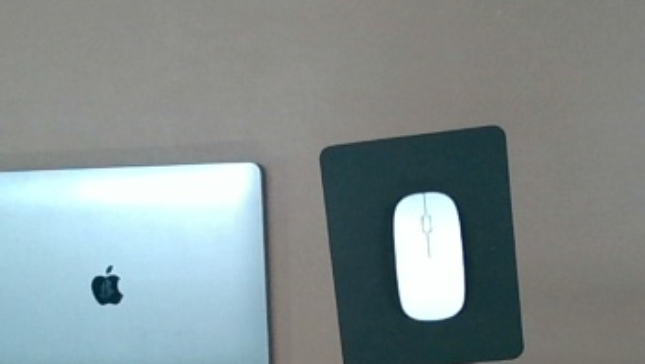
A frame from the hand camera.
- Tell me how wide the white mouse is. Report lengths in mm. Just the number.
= 58
